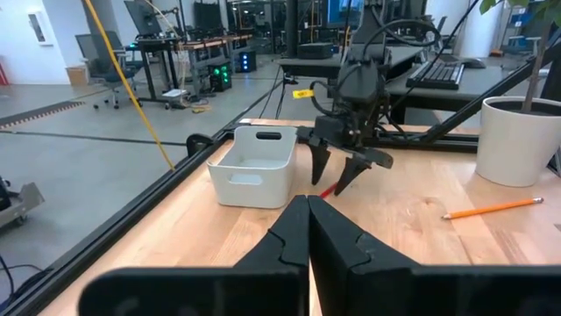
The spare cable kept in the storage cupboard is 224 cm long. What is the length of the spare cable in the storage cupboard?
224 cm
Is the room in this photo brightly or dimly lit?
The room is brightly lit, and the tabletop is easy to see.
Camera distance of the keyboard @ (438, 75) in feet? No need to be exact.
3
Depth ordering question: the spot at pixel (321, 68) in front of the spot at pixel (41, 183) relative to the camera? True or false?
true
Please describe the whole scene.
A wooden tabletop holds a white bin, an orange pencil and a white plant pot, with a dark robot gripper near a thin red object. Behind it is a workshop or office space with desks, a chair, monitors and a keyboard. The camera's own black gripper shows at the bottom of the view.
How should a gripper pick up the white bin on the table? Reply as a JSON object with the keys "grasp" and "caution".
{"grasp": "Pinch one of the upper side walls near the rim, with one finger inside and one outside.", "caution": "Squeeze gently and lift slowly so the bin stays level."}
